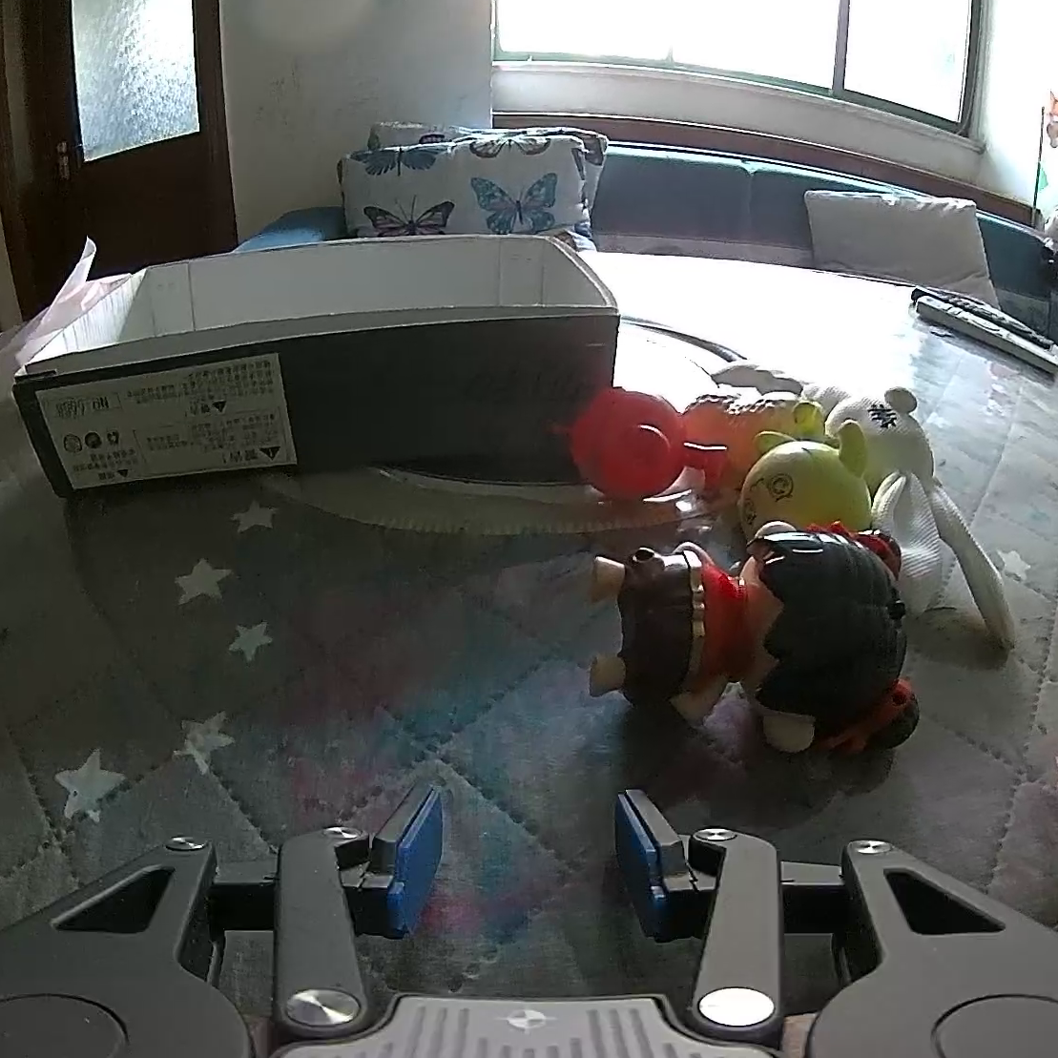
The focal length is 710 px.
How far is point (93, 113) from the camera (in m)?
1.618
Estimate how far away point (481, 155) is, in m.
1.408
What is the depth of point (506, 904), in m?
0.160
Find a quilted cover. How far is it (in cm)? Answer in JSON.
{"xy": [12, 688], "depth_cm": 20.6}
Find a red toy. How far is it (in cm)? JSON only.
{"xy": [628, 443], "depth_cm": 26.4}
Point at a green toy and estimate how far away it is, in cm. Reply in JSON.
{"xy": [802, 486], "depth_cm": 21.8}
